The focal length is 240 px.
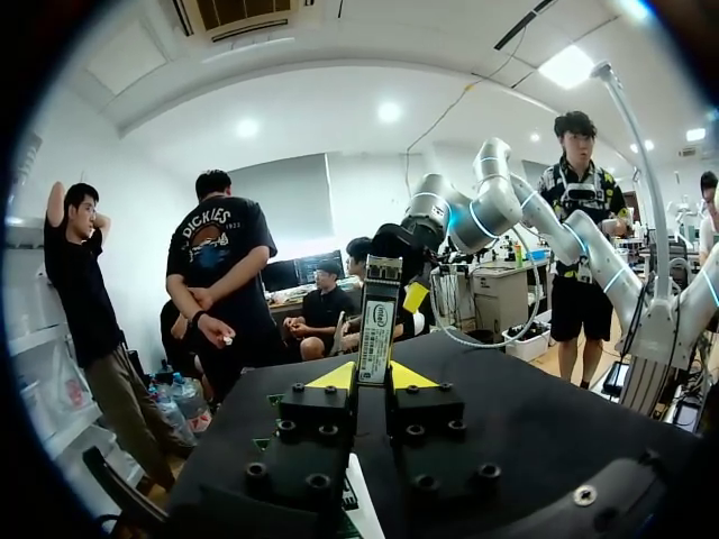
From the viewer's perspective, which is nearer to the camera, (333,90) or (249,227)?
(249,227)

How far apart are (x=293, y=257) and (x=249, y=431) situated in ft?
9.050

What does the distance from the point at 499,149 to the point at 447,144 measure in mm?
3144

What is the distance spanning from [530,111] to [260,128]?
364.5 cm

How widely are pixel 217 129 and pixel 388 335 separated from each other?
10.114 ft

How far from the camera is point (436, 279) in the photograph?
266.7 cm

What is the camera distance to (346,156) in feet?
9.949

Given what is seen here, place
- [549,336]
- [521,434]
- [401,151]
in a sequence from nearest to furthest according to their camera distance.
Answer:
[521,434] → [549,336] → [401,151]

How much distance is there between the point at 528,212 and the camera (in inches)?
24.90

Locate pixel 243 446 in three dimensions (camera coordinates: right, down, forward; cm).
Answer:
(-22.0, 29.6, 28.2)

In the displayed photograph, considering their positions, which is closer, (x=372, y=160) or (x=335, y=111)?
(x=335, y=111)

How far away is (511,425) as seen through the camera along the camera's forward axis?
0.837 feet

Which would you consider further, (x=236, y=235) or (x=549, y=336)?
(x=549, y=336)

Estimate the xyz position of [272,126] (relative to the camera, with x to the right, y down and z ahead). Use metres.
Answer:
(-1.167, -1.760, 2.226)

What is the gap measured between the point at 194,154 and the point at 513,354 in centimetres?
412.0

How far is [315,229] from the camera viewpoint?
296.2 cm

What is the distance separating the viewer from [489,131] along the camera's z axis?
2774 mm

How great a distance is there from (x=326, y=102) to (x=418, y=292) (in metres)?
2.664

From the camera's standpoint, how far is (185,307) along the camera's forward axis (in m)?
0.599

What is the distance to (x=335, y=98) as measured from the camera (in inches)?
80.26

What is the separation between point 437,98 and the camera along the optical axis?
7.125ft

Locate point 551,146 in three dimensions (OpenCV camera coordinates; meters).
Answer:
(3.344, -2.382, 2.944)

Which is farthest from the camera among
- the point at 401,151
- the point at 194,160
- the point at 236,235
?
the point at 401,151
